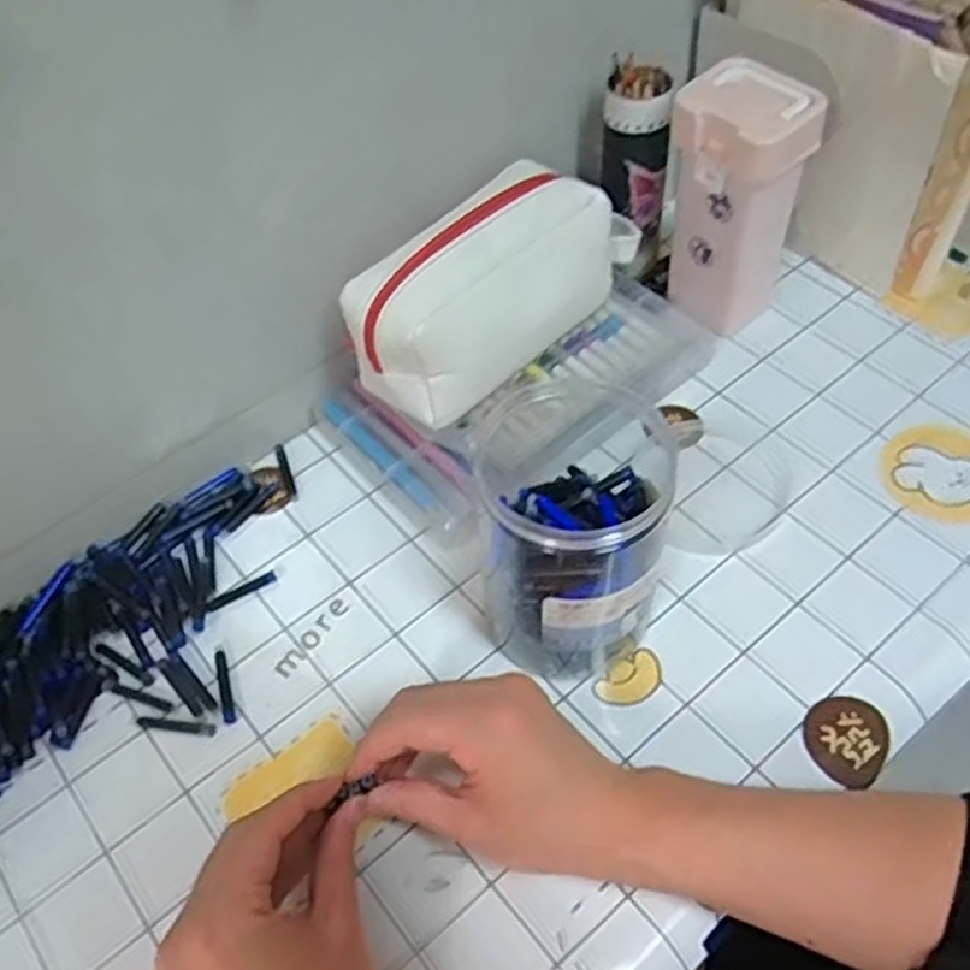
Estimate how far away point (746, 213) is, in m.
0.59
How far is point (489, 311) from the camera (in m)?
0.53
